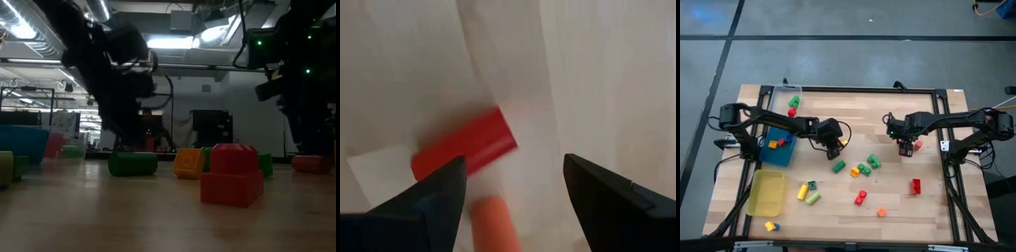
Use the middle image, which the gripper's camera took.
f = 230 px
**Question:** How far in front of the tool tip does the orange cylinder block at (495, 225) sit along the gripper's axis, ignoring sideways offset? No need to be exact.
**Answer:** 1 in

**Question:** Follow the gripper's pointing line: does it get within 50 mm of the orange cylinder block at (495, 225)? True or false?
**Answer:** false

